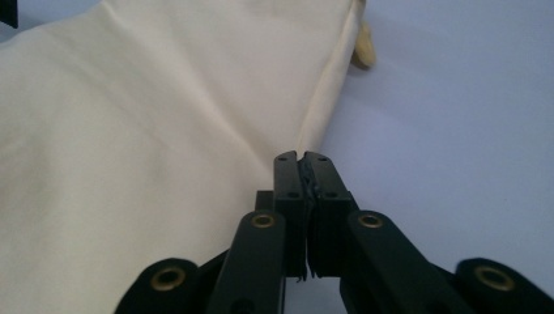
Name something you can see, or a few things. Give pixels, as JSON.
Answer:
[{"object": "garment", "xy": [149, 131]}]

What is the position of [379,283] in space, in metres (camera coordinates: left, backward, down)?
(-0.020, -0.054, 0.024)

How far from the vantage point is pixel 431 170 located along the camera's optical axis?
145 mm

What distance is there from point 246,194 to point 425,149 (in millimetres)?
99

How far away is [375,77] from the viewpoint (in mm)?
180

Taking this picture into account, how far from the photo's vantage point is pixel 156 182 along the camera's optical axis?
15.6cm

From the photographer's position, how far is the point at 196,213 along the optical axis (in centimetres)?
14.1

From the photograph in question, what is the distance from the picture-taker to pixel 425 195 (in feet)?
0.450

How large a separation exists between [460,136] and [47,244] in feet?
0.705

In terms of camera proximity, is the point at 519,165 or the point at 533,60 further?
the point at 533,60

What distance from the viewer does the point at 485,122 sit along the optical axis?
0.538 ft

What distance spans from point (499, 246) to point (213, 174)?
5.59 inches

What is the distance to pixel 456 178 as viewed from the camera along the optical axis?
0.143m

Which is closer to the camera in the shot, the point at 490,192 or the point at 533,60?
the point at 490,192

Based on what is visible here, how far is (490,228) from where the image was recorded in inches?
5.09

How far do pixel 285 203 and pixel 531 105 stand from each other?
186 mm

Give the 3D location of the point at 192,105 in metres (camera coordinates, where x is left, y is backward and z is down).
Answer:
(0.054, -0.183, -0.033)

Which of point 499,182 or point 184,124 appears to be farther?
point 184,124
